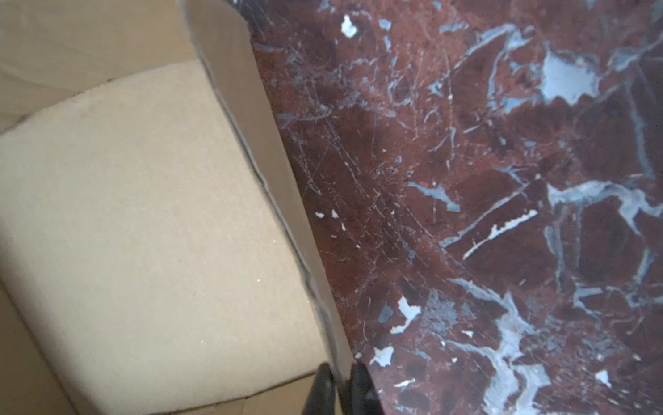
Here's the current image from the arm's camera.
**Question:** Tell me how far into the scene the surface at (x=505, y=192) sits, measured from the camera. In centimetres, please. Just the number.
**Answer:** 11.5

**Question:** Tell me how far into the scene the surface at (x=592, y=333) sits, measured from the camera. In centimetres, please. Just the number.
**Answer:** 12.5

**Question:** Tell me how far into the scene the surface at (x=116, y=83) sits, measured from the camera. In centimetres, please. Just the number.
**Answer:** 11.8

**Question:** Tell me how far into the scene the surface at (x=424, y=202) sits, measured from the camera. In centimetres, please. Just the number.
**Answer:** 11.9

